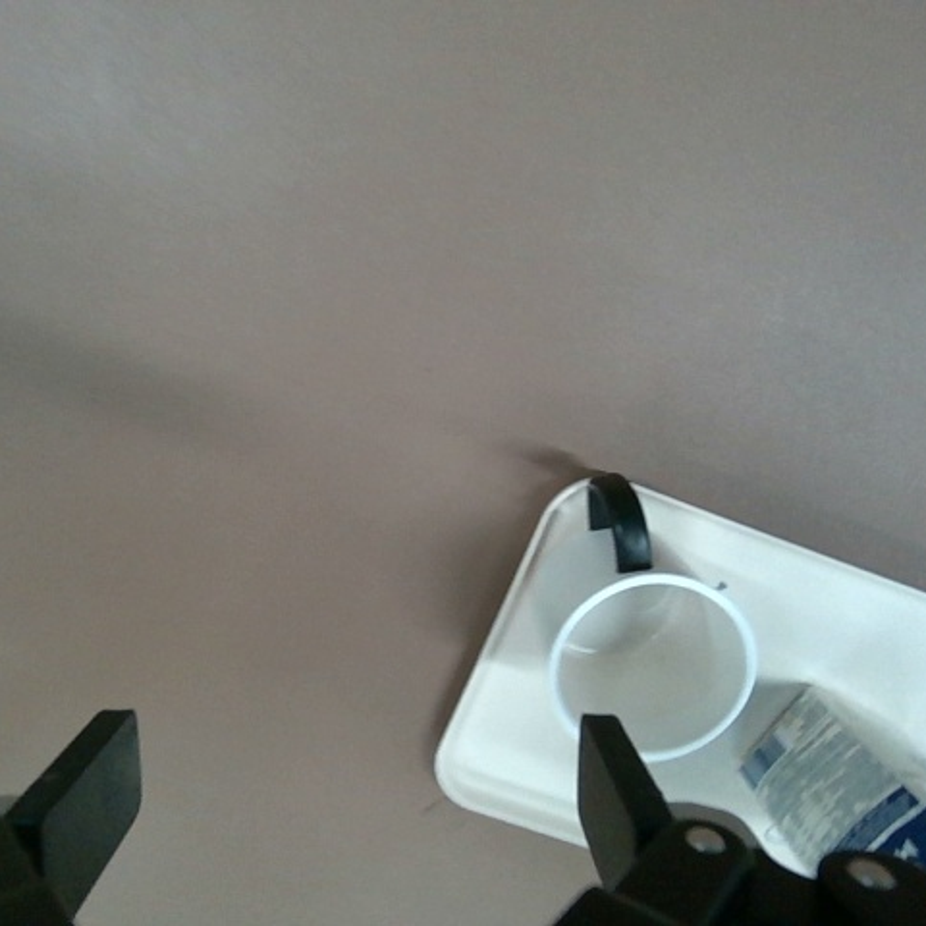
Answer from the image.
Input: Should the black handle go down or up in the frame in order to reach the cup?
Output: Down
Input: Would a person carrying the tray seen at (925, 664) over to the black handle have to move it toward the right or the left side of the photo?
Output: Left
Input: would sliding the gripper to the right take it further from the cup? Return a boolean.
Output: False
